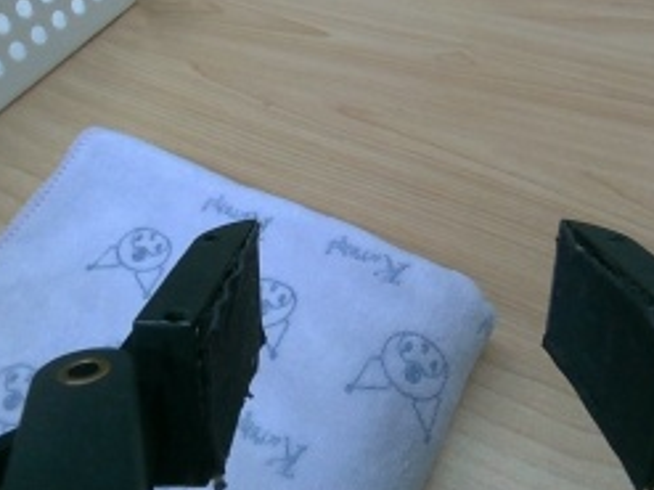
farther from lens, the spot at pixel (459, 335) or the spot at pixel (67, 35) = spot at pixel (67, 35)
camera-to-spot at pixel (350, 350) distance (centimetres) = 16.1
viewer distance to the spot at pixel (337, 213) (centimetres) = 23.6
